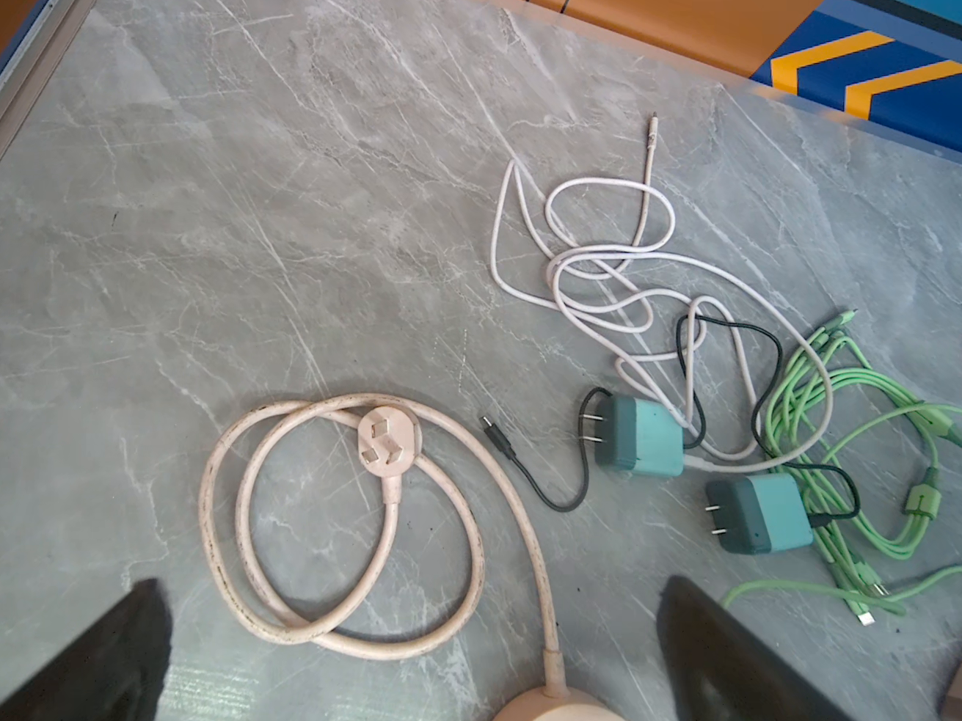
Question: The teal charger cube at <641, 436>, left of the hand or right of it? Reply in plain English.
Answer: Measured against the claw, the teal charger cube at <641, 436> lies right.

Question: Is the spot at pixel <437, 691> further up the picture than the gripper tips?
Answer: No.

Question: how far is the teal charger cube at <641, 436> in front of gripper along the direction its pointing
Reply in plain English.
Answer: Moving straight along its axis, the tool tip reaches the level of the teal charger cube at <641, 436> after 17.5 centimeters.

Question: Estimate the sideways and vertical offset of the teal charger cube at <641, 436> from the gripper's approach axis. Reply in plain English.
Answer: The sideways and vertical offset from the gripper's axis to the teal charger cube at <641, 436> is 13.9 centimeters right and 10.2 centimeters down.

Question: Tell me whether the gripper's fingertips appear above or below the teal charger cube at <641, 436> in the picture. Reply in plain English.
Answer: In the picture, the gripper's fingertips are below the teal charger cube at <641, 436>.

